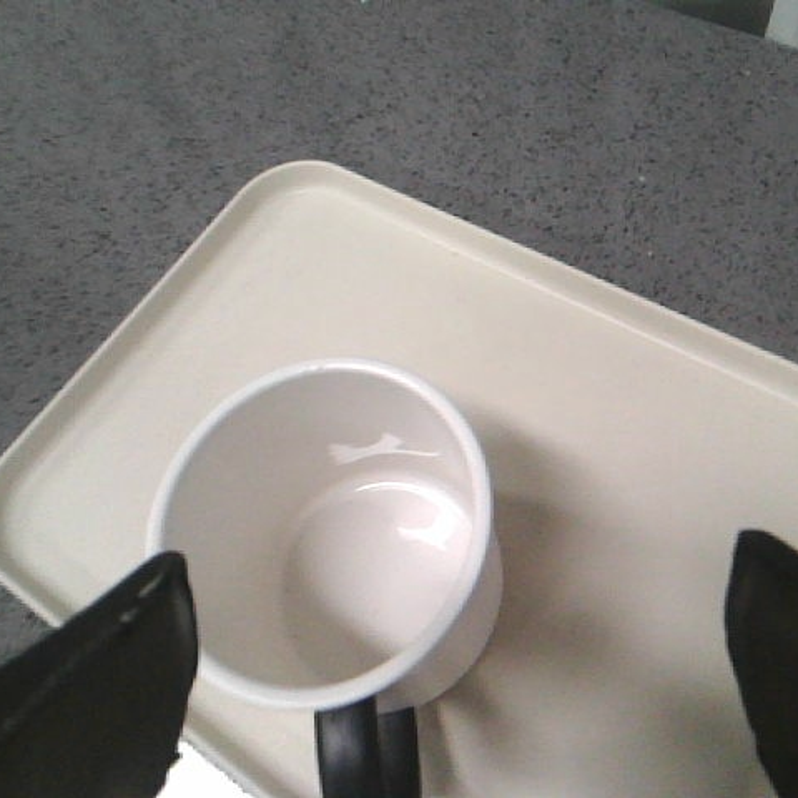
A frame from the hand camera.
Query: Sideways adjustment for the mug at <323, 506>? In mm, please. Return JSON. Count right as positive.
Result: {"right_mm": -55}
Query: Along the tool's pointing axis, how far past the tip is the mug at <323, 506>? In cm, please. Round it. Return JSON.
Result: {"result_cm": 18}
